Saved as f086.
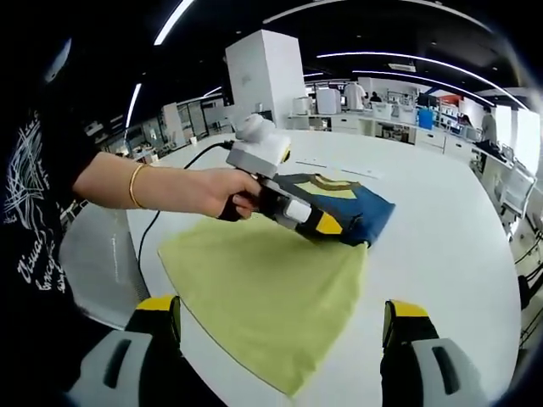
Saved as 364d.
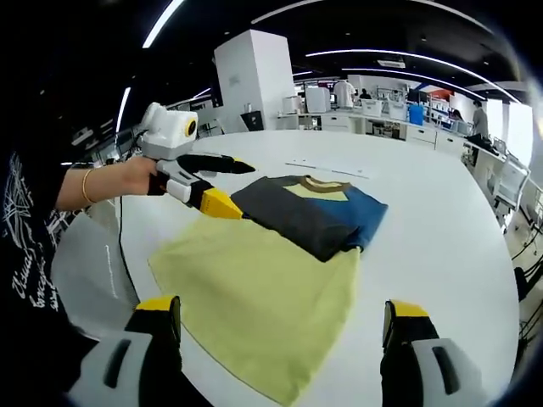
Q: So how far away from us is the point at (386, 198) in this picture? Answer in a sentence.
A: The estimated depth of the point at (386, 198) from the camera is 359mm.
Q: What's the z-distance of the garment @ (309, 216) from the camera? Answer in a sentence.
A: The distance from the camera to the garment @ (309, 216) comes out to 335mm.
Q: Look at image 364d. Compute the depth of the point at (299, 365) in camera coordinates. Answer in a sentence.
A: Looking through the camera, the point at (299, 365) is about 140mm away.
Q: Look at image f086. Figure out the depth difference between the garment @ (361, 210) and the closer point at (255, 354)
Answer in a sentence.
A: The difference in camera distance, the garment @ (361, 210) minus the point at (255, 354), is 174mm.
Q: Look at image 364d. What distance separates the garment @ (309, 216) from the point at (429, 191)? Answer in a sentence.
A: The Euclidean distance from the garment @ (309, 216) to the point at (429, 191) measures 356mm.
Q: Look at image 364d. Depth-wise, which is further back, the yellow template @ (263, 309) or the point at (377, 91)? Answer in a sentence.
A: Out of the yellow template @ (263, 309) and the point at (377, 91), the one further from the camera is the point at (377, 91).
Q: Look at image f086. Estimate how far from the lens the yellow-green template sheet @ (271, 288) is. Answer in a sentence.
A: Along the camera's viewing axis, the yellow-green template sheet @ (271, 288) is 227mm out.
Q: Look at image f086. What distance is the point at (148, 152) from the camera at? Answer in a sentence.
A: Measured from the camera, the point at (148, 152) is 3755mm away.
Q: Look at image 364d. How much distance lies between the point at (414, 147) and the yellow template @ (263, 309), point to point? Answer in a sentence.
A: Measured in 3D, the distance from the point at (414, 147) to the yellow template @ (263, 309) is 953mm.
